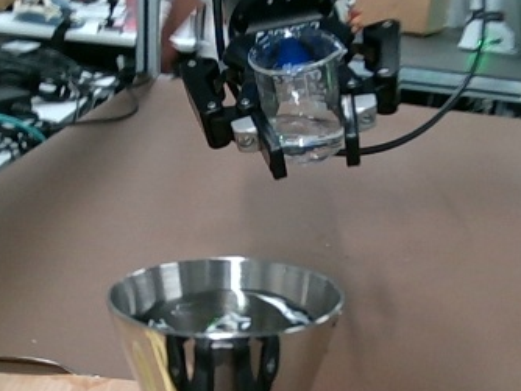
### check: width of the cup seen at 292,59 < 0.92 inches? Yes or no?
No

### What is the distance between the cup seen at 292,59 and the jigger seen at 223,338, measured point to point?
10.2 inches

### Of the two, the jigger and the cup seen at 292,59, which is closest to the camera?
The jigger

### Please tell me how long the cup seen at 292,59 is.
2.9 inches

